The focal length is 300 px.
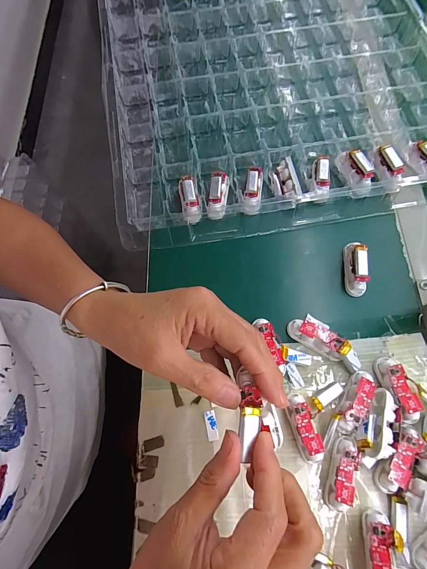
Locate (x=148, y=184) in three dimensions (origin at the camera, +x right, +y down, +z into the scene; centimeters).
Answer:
(-8.3, -12.5, 39.6)

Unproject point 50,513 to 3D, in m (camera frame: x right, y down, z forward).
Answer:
(-0.178, 0.252, 0.307)

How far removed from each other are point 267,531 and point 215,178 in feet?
1.10

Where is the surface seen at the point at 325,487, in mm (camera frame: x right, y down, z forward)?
(101, 185, 260)

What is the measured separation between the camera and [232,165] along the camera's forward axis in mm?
392

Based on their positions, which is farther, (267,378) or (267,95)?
(267,95)

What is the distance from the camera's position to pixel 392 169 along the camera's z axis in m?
0.38

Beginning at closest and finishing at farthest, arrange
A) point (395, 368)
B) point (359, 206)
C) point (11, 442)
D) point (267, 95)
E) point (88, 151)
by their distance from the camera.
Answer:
point (11, 442) → point (395, 368) → point (359, 206) → point (267, 95) → point (88, 151)

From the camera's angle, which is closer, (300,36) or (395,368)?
(395,368)

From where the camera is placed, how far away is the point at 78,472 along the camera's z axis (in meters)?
0.34

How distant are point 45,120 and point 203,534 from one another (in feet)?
6.00

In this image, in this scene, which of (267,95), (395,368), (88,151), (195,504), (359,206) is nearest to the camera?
(195,504)

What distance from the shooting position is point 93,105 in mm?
1487

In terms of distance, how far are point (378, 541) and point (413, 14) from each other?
67.8 cm

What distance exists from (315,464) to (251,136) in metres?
0.40

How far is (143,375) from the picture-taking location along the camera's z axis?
301mm

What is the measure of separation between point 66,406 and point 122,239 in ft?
0.69

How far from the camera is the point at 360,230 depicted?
0.37 meters

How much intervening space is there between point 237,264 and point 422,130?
0.29 meters

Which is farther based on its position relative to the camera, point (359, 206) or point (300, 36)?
point (300, 36)

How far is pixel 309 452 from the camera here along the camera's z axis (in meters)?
0.26

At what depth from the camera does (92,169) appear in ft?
4.30

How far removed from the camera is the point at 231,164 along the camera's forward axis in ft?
1.28
